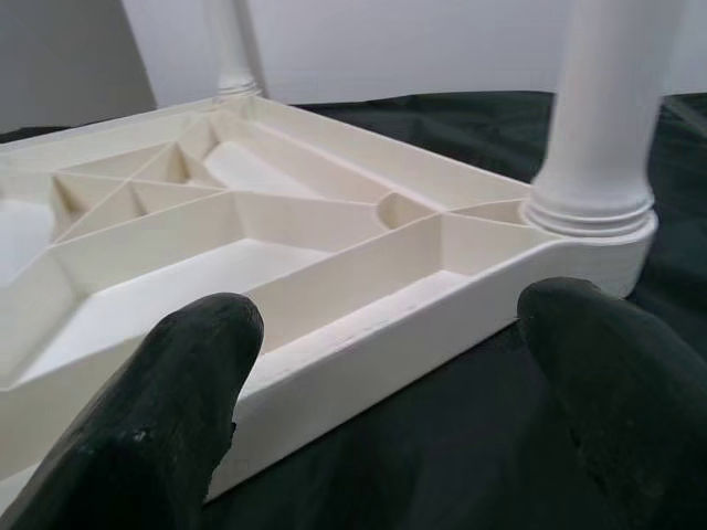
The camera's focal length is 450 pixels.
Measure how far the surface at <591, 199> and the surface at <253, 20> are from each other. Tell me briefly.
approx 52 centimeters

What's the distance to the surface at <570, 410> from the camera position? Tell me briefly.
The surface at <570, 410> sits about 8 centimeters away.

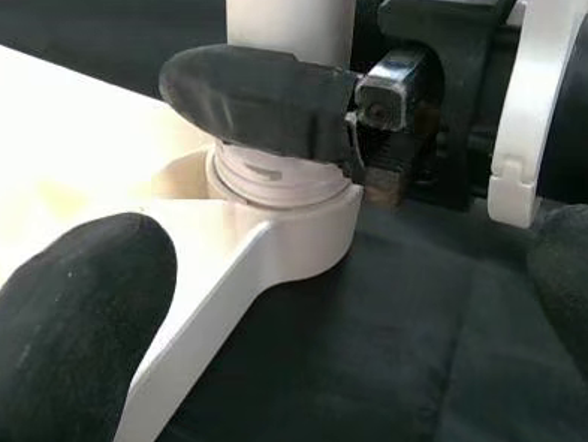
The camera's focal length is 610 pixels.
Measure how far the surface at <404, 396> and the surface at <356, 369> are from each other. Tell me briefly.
approx 2 centimeters

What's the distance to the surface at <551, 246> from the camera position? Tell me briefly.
The surface at <551, 246> sits about 9 centimeters away.

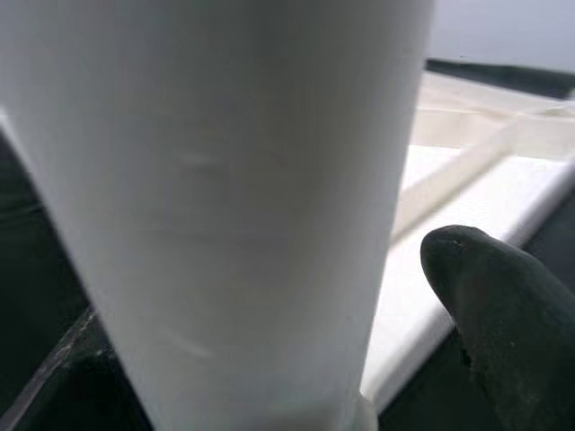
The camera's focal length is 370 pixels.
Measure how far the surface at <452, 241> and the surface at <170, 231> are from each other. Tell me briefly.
approx 6 centimeters

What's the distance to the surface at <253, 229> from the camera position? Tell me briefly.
The surface at <253, 229> sits about 5 centimeters away.

